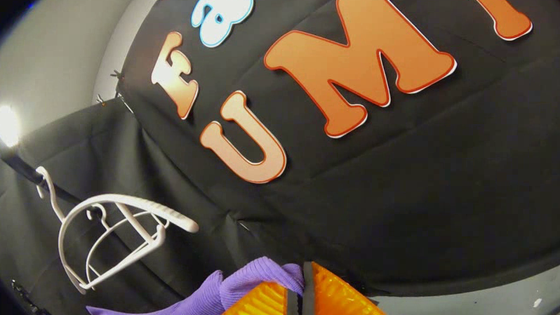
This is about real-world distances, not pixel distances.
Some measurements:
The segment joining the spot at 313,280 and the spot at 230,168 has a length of 81.1 cm.
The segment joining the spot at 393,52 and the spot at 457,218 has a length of 57.4 cm.
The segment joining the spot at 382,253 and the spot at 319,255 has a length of 30.8 cm.
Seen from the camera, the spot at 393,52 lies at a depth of 41.3 cm.
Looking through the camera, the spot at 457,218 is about 50.2 cm away.
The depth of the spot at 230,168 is 88.7 cm.
